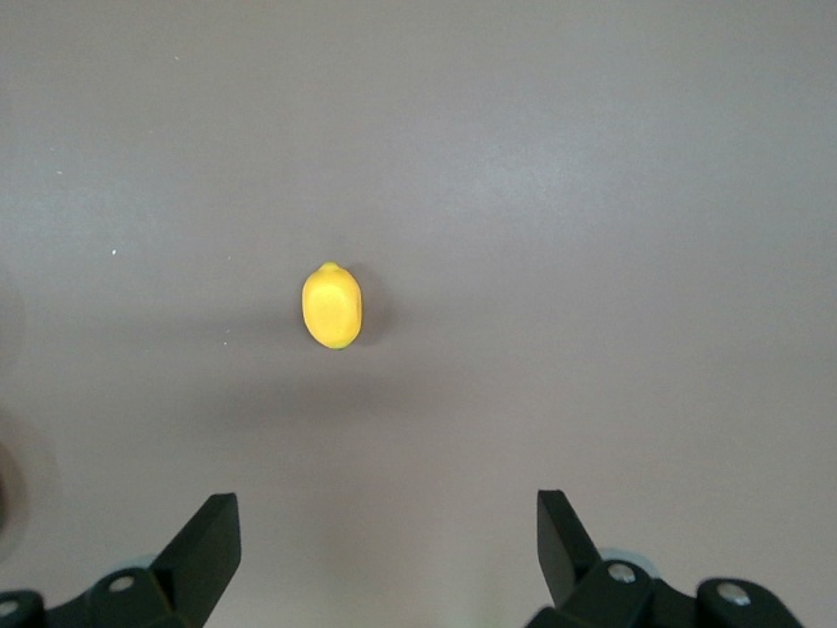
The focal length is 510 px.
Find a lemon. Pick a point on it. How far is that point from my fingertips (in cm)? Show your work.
Where the fingertips would meet: pixel (388, 500), depth ≈ 16.4 cm
Lemon: pixel (332, 308), depth ≈ 51.2 cm
Ahead = object depth − fingertip depth = 51.2 − 16.4 = 34.8 cm
Right of the fingertips ≈ -7.9 cm
Down from the fingertips ≈ -6.8 cm
Total distance = √(ahead² + right² + down²) = √(34.8² + (-7.9)² + (-6.8)²) = 36.3 cm
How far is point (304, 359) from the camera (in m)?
0.578
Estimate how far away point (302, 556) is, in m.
0.619
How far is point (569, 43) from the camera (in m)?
0.512
